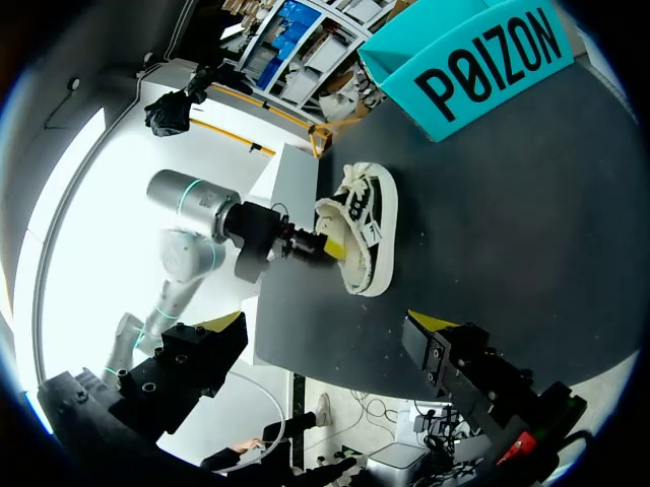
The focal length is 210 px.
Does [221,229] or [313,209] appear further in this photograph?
[313,209]

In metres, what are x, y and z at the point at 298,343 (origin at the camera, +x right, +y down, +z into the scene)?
(-0.072, 0.263, 0.503)

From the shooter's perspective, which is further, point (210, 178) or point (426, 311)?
point (210, 178)

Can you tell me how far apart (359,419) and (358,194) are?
55.64 inches

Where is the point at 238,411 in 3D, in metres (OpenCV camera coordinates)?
(-0.699, 1.357, 1.189)

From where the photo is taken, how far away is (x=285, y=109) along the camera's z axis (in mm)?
2097

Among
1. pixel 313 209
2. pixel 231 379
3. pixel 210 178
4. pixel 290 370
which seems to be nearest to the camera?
pixel 290 370

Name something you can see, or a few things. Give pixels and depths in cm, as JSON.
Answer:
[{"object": "shoe", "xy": [365, 237], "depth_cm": 33.1}]

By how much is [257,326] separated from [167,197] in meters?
0.635

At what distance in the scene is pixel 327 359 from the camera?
39.7 cm

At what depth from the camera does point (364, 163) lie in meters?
0.396

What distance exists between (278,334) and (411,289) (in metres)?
0.464

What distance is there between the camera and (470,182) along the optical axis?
0.832 feet

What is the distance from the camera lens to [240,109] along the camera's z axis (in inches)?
71.11

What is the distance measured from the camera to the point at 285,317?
59.4cm

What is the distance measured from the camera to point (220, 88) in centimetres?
150.1

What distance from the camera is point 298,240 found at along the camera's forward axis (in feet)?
1.087

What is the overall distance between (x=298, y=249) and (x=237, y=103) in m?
2.209
